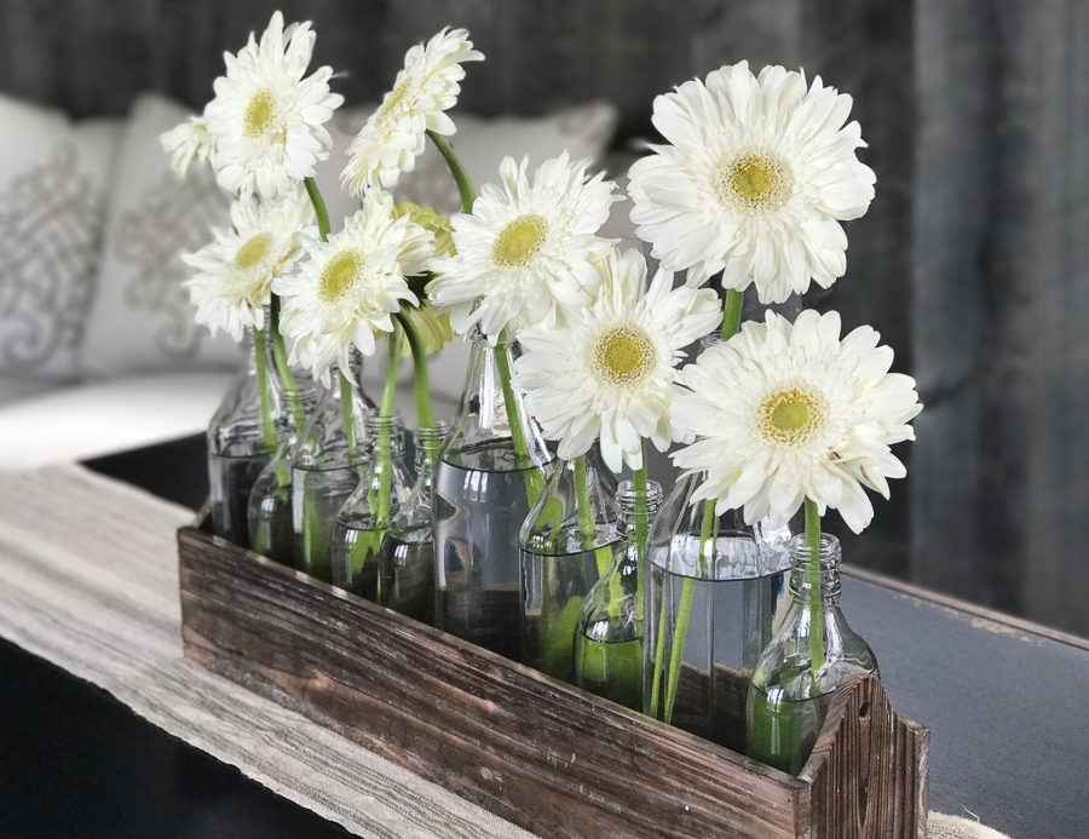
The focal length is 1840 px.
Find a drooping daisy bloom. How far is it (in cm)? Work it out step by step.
Position in the image: (753, 180)
Endpoints: (634, 200), (866, 166)
Span in the image = sqrt((866 - 634)^2 + (200 - 166)^2) = 234 px
True span: about 10.4 cm
Depth = focal length * true span / span in the image = 1840 * 10.4 / 234 = 81.8 cm
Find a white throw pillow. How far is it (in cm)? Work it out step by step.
Position in the image: (155, 258)
Endpoints: (150, 369), (160, 96)
Span in the image = sqrt((160 - 150)^2 + (369 - 96)^2) = 273 px
True span: about 36.8 cm
Depth = focal length * true span / span in the image = 1840 * 36.8 / 273 = 248.0 cm
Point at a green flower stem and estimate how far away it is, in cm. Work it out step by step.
Position in the image: (816, 592)
Endpoints: (811, 500), (818, 694)
Span in the image = sqrt((818 - 811)^2 + (694 - 500)^2) = 194 px
True span: about 8.9 cm
Depth = focal length * true span / span in the image = 1840 * 8.9 / 194 = 84.4 cm
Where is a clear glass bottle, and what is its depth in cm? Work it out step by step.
Position in the image: (484, 504)
Endpoints: (477, 642), (499, 342)
Span in the image = sqrt((499 - 477)^2 + (642 - 342)^2) = 301 px
True span: about 16.0 cm
Depth = focal length * true span / span in the image = 1840 * 16.0 / 301 = 97.8 cm
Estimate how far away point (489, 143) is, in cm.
218.7
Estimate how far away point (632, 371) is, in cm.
85.3
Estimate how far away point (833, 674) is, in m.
0.856
